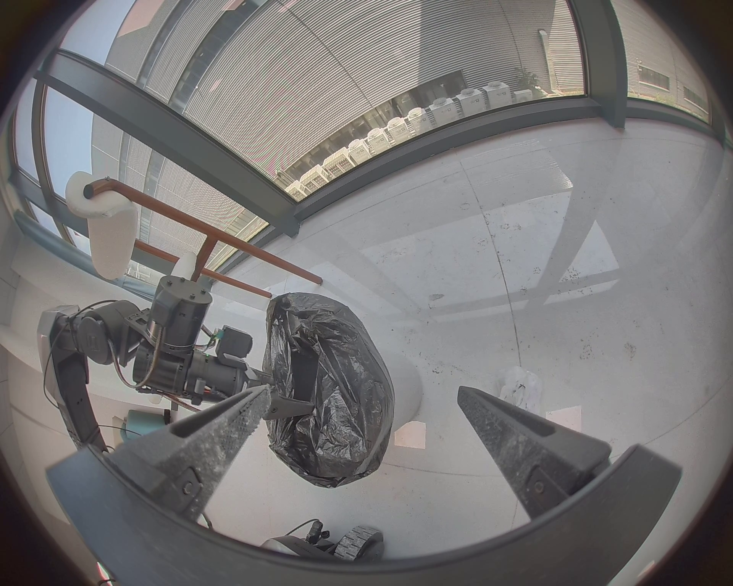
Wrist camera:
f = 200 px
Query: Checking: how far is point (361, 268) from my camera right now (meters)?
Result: 0.615
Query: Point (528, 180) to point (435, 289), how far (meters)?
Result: 0.434
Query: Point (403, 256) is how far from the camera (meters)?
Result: 0.550
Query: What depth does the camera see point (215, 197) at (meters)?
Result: 0.836
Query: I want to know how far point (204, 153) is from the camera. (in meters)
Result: 0.537
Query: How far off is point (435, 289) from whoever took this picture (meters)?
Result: 0.475
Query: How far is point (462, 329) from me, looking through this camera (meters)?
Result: 0.407
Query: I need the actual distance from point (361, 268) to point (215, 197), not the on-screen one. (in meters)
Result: 0.929
